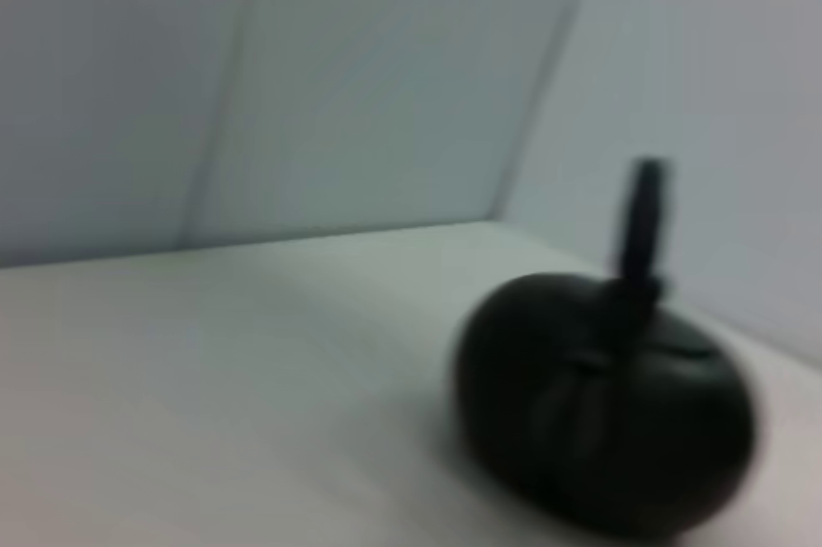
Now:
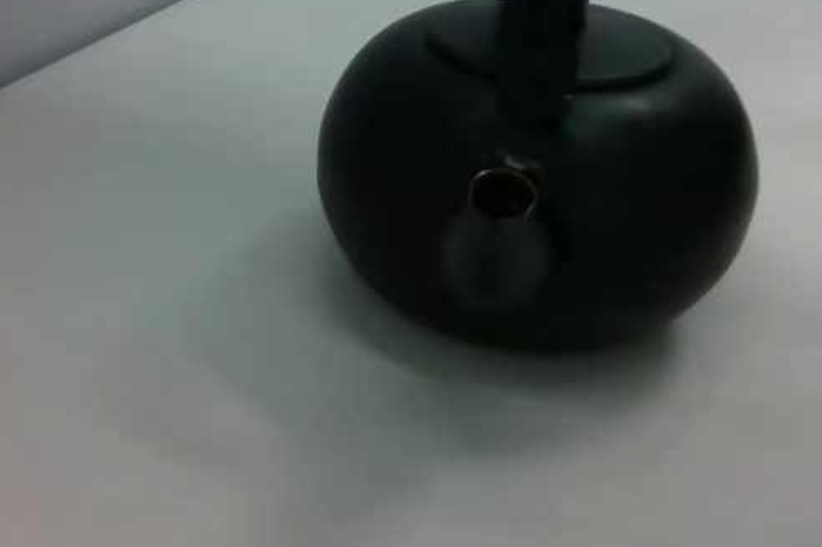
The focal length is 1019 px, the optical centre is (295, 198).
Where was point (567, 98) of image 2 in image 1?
[635, 348]
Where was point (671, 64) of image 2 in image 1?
[710, 353]
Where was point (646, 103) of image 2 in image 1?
[688, 369]
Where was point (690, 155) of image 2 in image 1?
[711, 409]
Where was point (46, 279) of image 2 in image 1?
[243, 372]
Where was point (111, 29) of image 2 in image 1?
[302, 238]
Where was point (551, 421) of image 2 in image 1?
out of view
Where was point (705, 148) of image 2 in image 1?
[722, 409]
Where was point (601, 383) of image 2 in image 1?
out of view
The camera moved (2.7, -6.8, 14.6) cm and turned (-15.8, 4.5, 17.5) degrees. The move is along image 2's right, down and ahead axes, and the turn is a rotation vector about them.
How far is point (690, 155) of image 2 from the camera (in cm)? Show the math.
In image 1: (711, 409)
Lens distortion: small
Corrected for the turn = (711, 409) rotated by (15.8, -4.5, -17.5) degrees = (621, 9)
Parallax in y = 9 - 155 = -146 px
Pixels from centre = 9 - 198 = -189 px
Depth = (focal length * move down - pixels from centre * move ahead) / parallax = (1019 * (-6.8) - (-189) * 14.6) / (-146) = (-6929.2 - (-2759.4)) / (-146) = -4169.8 / (-146) = 28.6 cm
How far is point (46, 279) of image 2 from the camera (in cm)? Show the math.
In image 1: (243, 372)
Lens distortion: small
Corrected for the turn = (243, 372) rotated by (15.8, -4.5, -17.5) degrees = (176, 113)
Parallax in y = 113 - 279 = -166 px
Pixels from centre = 113 - 198 = -85 px
Depth = (focal length * move down - pixels from centre * move ahead) / parallax = (1019 * (-6.8) - (-85) * 14.6) / (-166) = (-6929.2 - (-1241)) / (-166) = -5688.2 / (-166) = 34.3 cm
